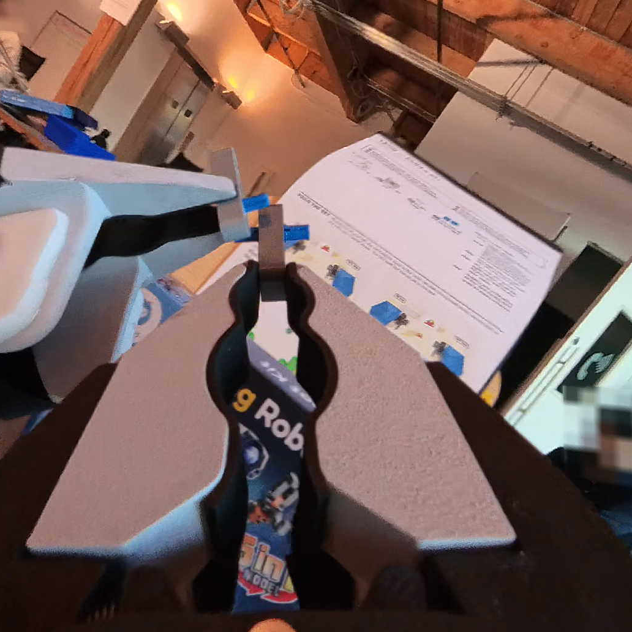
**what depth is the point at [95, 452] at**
75 mm.

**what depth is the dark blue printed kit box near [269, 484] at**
360 mm.

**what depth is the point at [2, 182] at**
127 mm.

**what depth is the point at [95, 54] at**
3232 mm.

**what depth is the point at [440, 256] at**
528 mm.

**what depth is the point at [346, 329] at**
105 mm.

